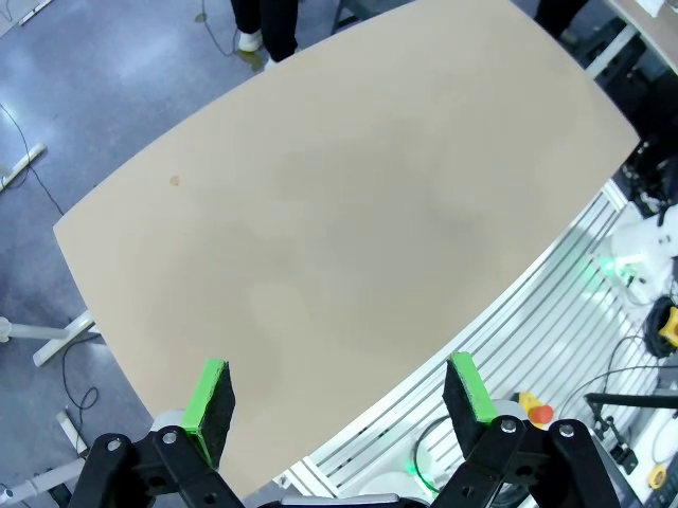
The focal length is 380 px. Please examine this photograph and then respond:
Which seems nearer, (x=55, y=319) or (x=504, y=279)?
(x=504, y=279)

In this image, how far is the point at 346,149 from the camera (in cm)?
65.2

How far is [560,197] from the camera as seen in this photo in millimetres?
659

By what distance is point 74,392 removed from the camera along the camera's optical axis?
4.354 ft

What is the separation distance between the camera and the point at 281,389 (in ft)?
1.839

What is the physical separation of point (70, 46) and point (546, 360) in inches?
111.15

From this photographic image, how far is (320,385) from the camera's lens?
565 mm

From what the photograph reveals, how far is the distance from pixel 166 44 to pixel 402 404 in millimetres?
2074

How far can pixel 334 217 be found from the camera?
2.047ft

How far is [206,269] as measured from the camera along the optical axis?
23.40 inches

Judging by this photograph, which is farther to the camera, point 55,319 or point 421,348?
point 55,319

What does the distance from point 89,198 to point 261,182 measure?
33.6 cm

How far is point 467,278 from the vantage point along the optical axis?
61.3 centimetres

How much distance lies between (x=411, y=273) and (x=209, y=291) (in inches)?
12.79

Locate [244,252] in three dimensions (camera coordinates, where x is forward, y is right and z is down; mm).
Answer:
(604, -151, -13)

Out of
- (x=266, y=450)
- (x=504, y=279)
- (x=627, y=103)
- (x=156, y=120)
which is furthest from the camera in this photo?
(x=627, y=103)

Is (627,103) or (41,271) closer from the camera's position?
(41,271)

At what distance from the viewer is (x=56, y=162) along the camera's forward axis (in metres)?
1.547

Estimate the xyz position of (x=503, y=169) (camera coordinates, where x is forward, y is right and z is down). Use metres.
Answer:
(0.662, 0.310, -0.170)

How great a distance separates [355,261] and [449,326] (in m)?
0.185

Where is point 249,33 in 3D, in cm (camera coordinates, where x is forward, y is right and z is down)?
(156.3, -42.0, -107.4)

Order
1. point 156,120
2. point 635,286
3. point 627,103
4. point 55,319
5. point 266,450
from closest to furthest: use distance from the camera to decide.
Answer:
1. point 266,450
2. point 635,286
3. point 55,319
4. point 156,120
5. point 627,103

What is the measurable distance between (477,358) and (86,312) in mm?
1510
